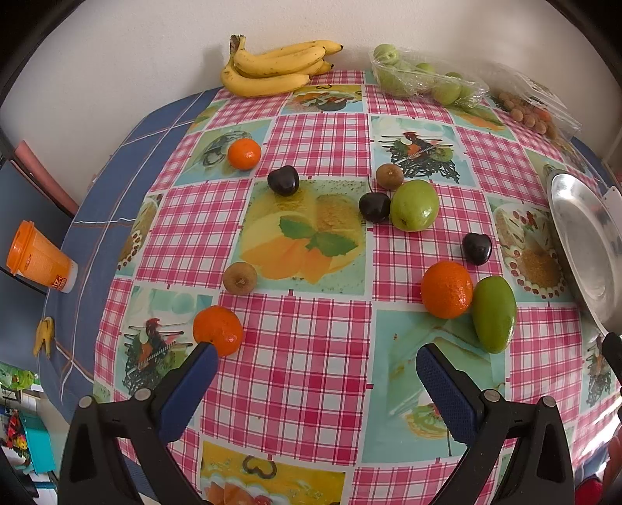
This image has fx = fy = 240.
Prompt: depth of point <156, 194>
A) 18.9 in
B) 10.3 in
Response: B

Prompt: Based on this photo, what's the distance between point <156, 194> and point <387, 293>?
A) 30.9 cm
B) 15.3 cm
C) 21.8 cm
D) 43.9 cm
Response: A

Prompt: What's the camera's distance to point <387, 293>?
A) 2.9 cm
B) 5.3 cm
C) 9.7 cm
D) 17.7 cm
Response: D

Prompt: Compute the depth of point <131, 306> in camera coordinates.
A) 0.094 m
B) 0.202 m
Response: B

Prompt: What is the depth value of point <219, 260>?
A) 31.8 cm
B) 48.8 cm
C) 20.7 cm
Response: C

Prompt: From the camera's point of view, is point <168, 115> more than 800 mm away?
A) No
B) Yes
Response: A

